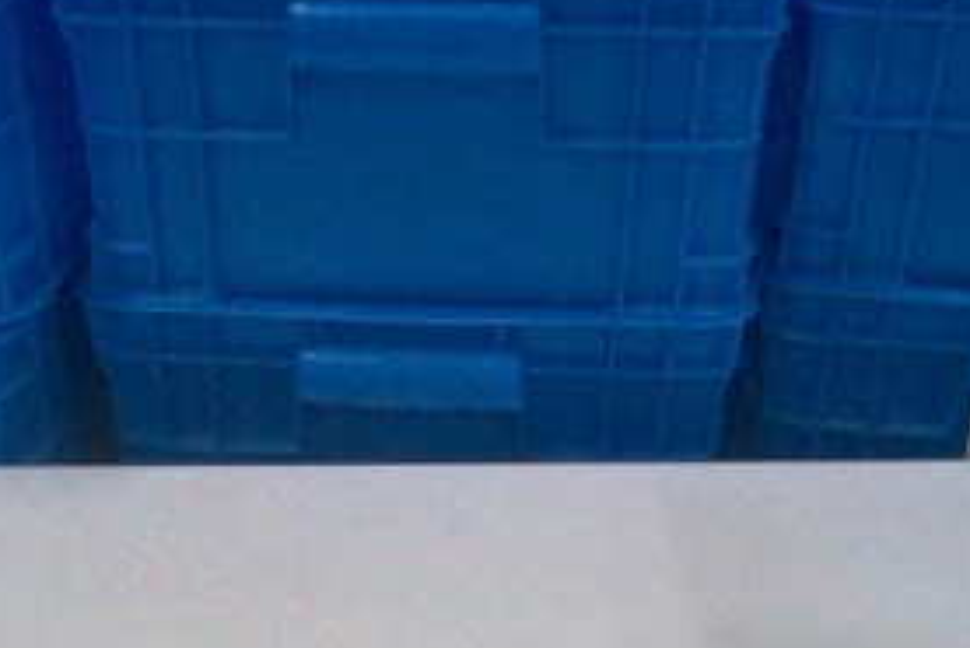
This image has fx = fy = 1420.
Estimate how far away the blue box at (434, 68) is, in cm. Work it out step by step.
Physical span ≈ 28.7 cm
Edge pixels: (78, 68), (768, 68)
Apparent span = 768 - 78 = 690 px
Distance = focal length * physical span / apparent span = 1420 * 28.7 / 690 = 59.1 cm
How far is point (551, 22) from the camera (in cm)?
57.0
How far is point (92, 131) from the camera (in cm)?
60.6
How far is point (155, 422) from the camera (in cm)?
67.7
